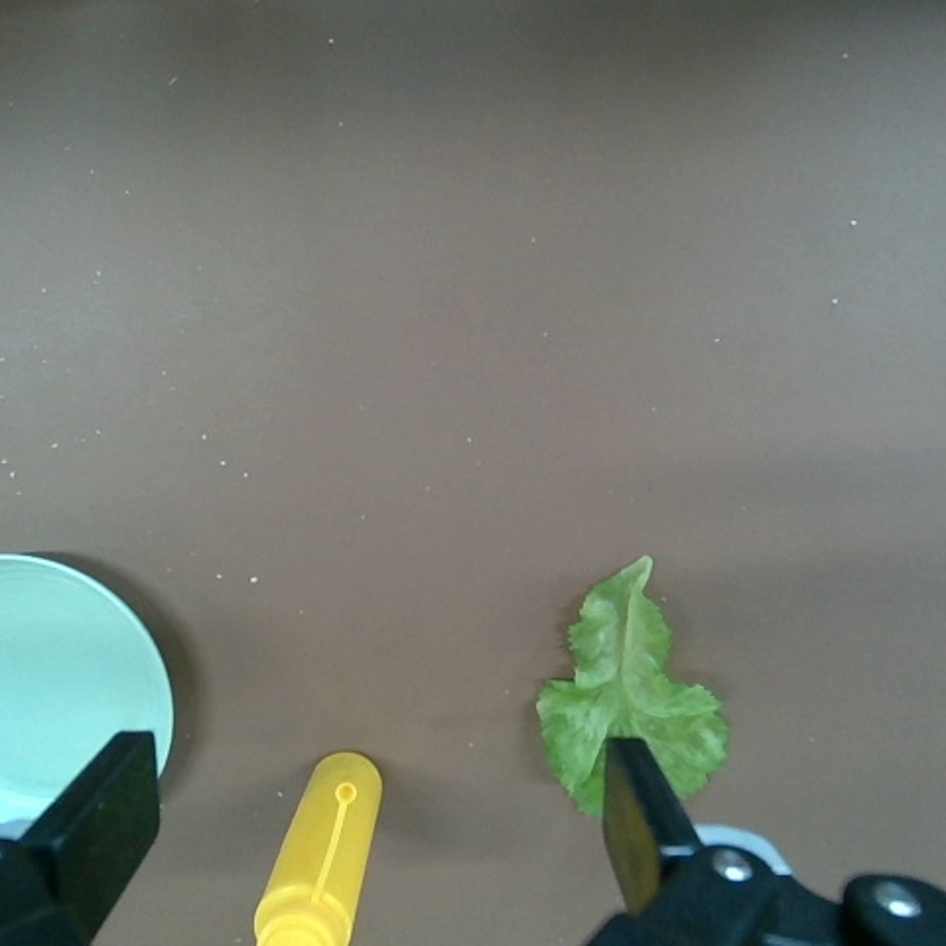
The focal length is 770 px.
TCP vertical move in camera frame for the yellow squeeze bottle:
down
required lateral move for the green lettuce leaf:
right
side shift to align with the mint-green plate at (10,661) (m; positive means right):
-0.27
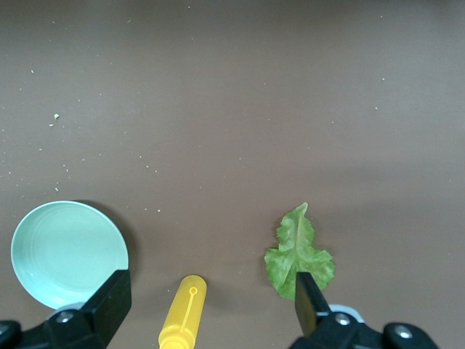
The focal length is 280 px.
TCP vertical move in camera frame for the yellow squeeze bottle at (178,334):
down
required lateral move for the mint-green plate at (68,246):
left
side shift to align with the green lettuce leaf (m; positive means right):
0.12
